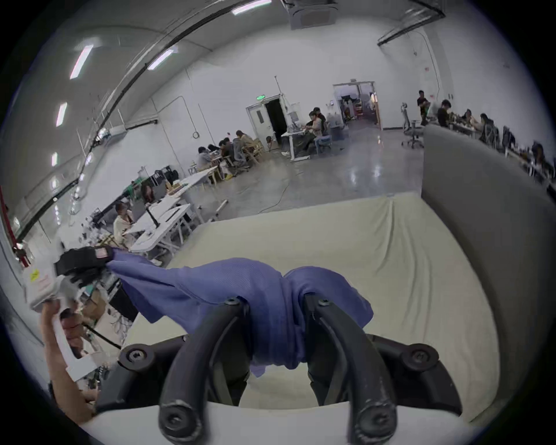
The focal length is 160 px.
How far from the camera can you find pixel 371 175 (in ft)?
7.986

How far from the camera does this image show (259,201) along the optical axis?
274.4 cm

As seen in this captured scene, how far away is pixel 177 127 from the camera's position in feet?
20.194

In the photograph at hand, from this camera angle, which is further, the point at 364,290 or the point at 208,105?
the point at 208,105

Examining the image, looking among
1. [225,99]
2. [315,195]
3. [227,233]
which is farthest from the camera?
[225,99]

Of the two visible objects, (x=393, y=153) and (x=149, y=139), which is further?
(x=149, y=139)

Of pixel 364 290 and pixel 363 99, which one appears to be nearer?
pixel 364 290

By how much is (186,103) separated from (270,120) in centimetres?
410.6

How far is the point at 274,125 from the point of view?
5940 millimetres

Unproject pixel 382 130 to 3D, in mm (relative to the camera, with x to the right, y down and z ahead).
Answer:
(4209, -3702, 5071)

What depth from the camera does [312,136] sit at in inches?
157.43

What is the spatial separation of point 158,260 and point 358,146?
5.210 metres

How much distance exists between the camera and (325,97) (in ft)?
15.928

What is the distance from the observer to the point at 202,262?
41.24 inches

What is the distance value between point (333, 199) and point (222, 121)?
633.0cm

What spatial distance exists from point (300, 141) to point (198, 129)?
5.087 metres

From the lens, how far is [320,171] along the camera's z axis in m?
3.097

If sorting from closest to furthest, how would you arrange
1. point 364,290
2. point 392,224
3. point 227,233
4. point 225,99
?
1. point 364,290
2. point 392,224
3. point 227,233
4. point 225,99

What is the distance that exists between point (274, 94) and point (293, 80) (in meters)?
0.923

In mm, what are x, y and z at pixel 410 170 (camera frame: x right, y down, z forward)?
(2345, -915, 2194)

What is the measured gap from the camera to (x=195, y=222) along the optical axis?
2744mm

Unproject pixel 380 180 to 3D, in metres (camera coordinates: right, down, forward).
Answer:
(1.609, -0.653, 2.208)

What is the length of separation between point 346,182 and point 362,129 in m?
5.058
